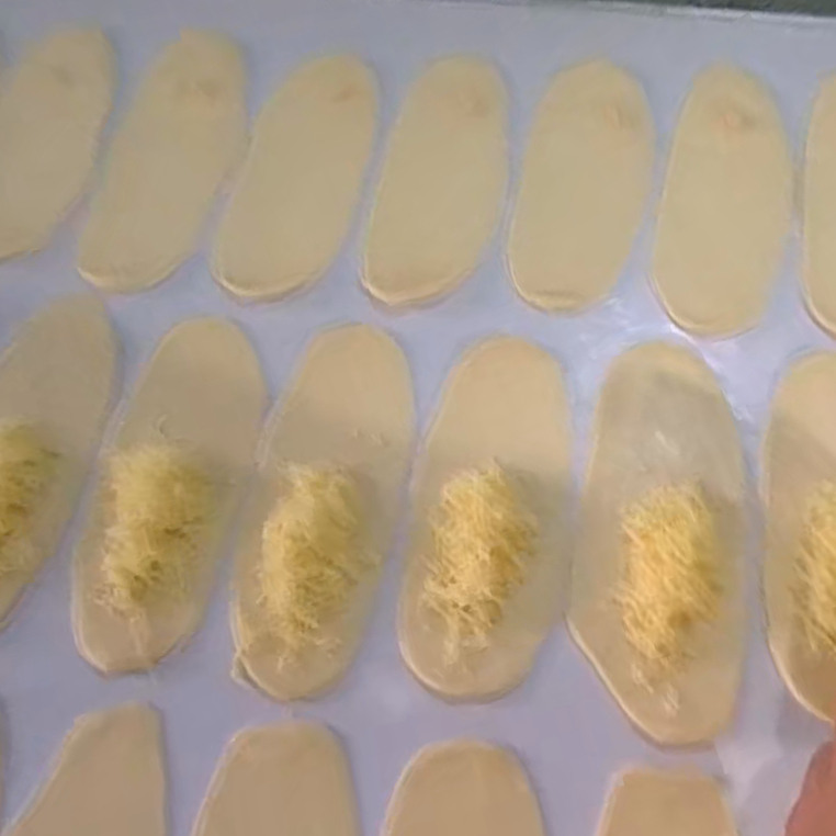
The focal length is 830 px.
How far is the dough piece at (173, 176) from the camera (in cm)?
59.1
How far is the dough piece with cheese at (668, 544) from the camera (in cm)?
47.3
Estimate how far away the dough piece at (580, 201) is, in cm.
57.6
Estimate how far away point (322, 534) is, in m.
0.485
